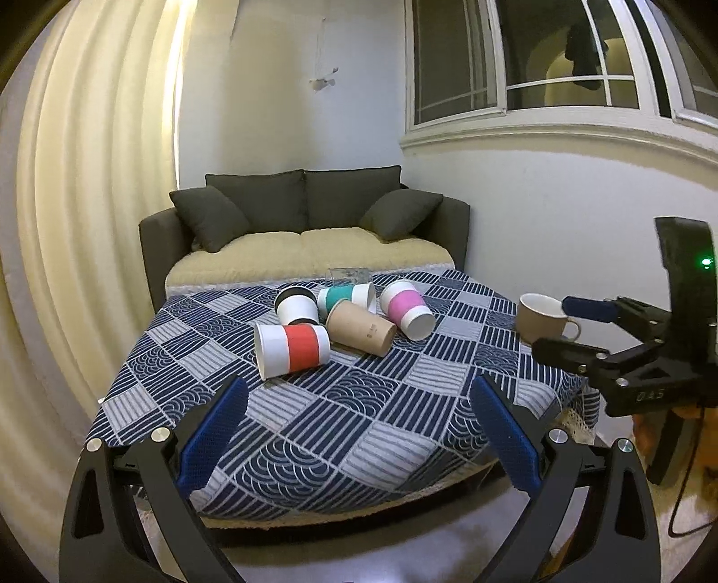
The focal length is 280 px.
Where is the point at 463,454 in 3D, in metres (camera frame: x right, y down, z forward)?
(0.122, 0.184, 0.275)

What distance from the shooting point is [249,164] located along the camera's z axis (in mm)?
1360

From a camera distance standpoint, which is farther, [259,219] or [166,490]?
[259,219]

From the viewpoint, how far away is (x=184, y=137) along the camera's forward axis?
1180 mm

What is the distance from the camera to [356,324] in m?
0.388

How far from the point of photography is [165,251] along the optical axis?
0.825 metres

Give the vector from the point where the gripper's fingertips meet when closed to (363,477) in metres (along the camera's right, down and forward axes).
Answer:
(0.003, 0.140, 0.101)

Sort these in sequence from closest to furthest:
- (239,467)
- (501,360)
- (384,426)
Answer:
(239,467) < (384,426) < (501,360)

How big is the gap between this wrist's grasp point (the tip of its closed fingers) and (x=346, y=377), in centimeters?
23.6

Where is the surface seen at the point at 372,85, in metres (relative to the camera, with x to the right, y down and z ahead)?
(0.073, -1.311, 1.321)

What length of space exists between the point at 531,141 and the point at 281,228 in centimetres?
120.5

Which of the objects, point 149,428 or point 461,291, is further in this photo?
point 461,291

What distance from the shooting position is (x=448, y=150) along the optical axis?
3.756 feet

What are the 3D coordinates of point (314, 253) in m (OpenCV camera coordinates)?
(-0.176, -0.178, 1.046)

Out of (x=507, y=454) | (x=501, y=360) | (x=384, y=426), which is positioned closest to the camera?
(x=507, y=454)

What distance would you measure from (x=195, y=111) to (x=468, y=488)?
2.105 meters

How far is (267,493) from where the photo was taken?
205 millimetres

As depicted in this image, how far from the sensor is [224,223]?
107.3 cm

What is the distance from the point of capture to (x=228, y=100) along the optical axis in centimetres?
116.0

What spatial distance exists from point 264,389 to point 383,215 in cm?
102.7

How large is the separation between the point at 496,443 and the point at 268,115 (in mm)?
1726

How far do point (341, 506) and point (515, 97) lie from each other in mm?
1259

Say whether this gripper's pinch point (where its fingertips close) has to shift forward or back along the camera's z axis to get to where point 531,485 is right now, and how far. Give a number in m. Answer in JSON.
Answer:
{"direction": "back", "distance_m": 0.074}

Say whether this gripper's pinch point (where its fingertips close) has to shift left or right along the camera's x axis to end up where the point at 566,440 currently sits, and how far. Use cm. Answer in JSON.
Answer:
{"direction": "right", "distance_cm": 6.5}

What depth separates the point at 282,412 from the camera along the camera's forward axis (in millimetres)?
289

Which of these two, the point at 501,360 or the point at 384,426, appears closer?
the point at 384,426

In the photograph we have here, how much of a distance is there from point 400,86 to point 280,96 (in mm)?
744
